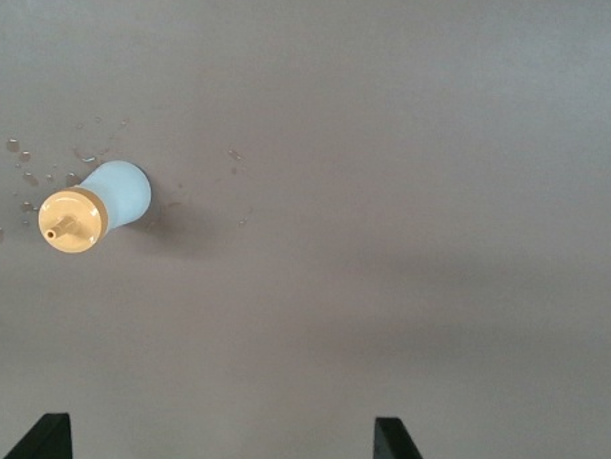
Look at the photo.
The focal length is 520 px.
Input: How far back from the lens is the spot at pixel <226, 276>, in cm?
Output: 60.0 cm
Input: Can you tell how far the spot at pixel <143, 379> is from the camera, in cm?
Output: 62.2 cm
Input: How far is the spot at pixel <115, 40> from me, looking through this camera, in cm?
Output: 53.2 cm
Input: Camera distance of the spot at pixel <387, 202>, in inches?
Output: 23.5 in
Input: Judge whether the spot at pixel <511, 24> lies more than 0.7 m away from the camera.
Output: No
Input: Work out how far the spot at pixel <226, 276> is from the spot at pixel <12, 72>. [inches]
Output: 12.7 in
